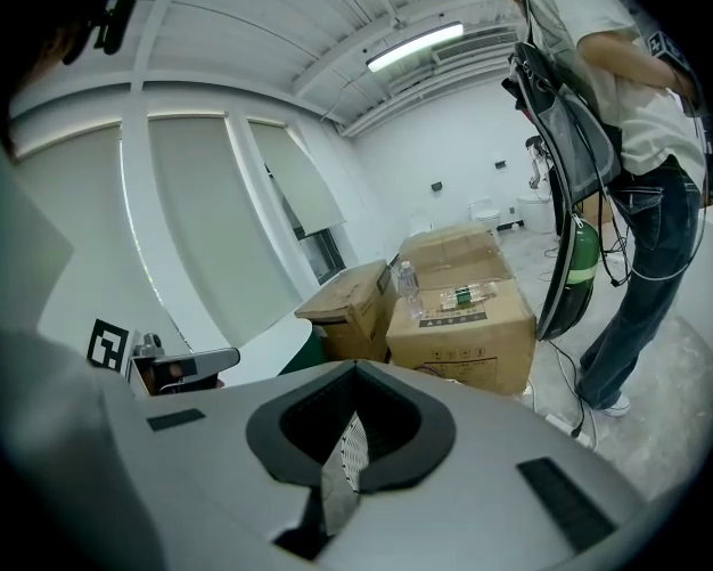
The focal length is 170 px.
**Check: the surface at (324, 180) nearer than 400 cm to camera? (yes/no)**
Yes.

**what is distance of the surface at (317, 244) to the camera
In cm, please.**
I'd say 217 cm.

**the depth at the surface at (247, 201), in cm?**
About 126 cm from the camera.

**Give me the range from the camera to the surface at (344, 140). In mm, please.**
It's about 2436 mm away.

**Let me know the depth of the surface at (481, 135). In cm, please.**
172 cm.

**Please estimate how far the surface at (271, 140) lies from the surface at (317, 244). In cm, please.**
My estimate is 134 cm.

